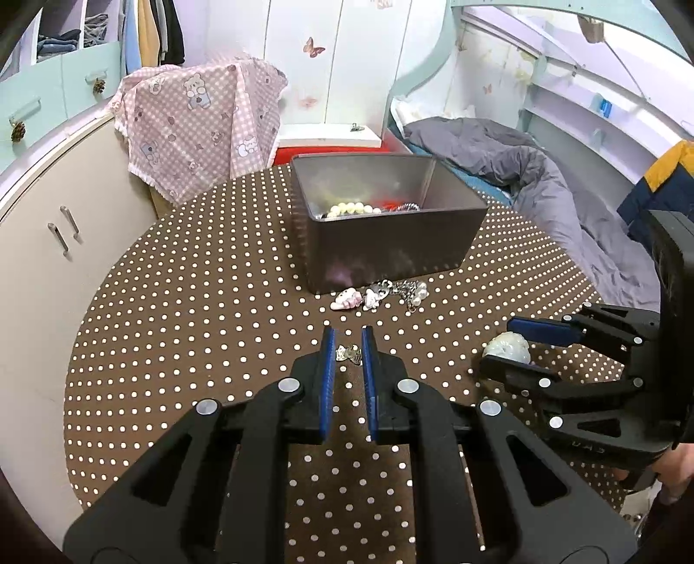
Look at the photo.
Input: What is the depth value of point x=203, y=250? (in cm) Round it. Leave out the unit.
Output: 21
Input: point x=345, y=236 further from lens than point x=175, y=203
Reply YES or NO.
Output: NO
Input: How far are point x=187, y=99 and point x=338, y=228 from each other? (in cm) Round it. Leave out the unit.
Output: 89
